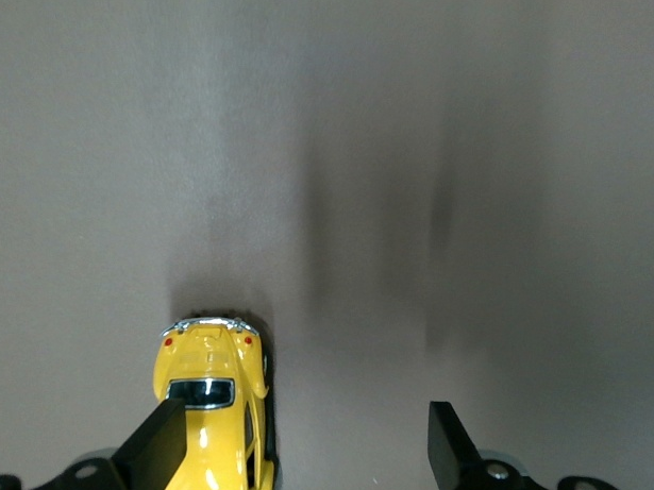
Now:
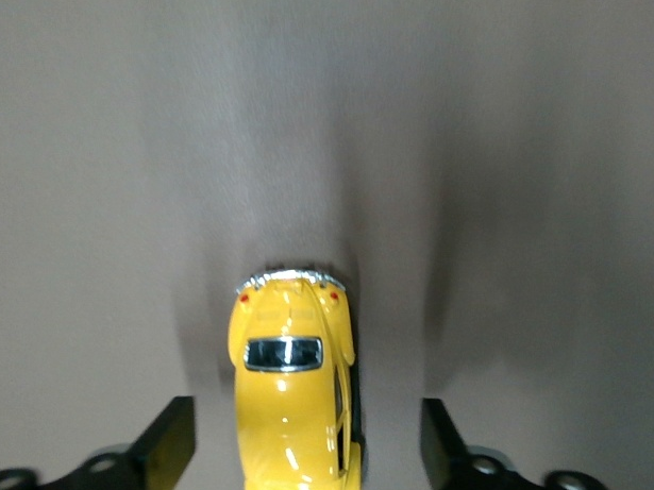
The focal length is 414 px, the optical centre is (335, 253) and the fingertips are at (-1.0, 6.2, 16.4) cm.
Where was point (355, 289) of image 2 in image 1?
[270, 329]
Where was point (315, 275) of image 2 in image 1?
[232, 323]
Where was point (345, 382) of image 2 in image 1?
[256, 413]
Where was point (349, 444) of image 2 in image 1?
[260, 466]
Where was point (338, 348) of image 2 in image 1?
[250, 386]
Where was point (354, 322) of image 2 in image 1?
[268, 358]
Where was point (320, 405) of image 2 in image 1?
[231, 438]
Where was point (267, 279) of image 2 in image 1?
[190, 323]
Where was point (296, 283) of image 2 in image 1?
[215, 328]
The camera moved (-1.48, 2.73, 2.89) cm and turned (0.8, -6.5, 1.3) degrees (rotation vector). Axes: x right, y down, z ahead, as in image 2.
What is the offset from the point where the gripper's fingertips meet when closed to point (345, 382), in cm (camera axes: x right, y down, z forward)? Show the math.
Same point in image 1: (256, 413)
Lens distortion: small
Without the rotation = (256, 413) rotated by (-0.8, 6.5, -1.3) degrees = (307, 419)
Shift in x = 307 - 345 = -38 px
Pixels from centre = 307 - 335 = -28 px
Depth = (focal length · move right - pixels from centre · move ahead) / shift = (414 · (-1.48) - (-28) · 2.89) / (-38) = (-612.72 - (-80.92)) / (-38) = -531.8 / (-38) = 14.0 cm
Right of the camera = (x - centre x) · depth / focal length = (345 - 335) · 14.0 / 414 = 0.3 cm
Down from the camera = (y - centre y) · depth / focal length = (382 - 253) · 14.0 / 414 = 4.4 cm
Offset = (right, down, depth) - fingertips = (0.3, 4.4, 14.0) - (-1.0, 6.2, 16.4) = (1.3, -1.8, -2.4) cm
Between the fingers? no
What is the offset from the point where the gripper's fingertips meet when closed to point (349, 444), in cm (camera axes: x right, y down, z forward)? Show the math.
Same point in image 1: (260, 466)
Lens distortion: small
Without the rotation = (260, 466) rotated by (-0.8, 6.5, -1.3) degrees = (312, 472)
Shift in x = 312 - 349 = -37 px
Pixels from centre = 312 - 335 = -23 px
Depth = (focal length · move right - pixels from centre · move ahead) / shift = (414 · (-1.48) - (-23) · 2.89) / (-37) = (-612.72 - (-66.47)) / (-37) = -546.25 / (-37) = 14.8 cm
Right of the camera = (x - centre x) · depth / focal length = (349 - 335) · 14.8 / 414 = 0.5 cm
Down from the camera = (y - centre y) · depth / focal length = (444 - 253) · 14.8 / 414 = 6.8 cm
Offset = (right, down, depth) - fingertips = (0.5, 6.8, 14.8) - (-1.0, 6.2, 16.4) = (1.5, 0.6, -1.6) cm
Between the fingers? yes
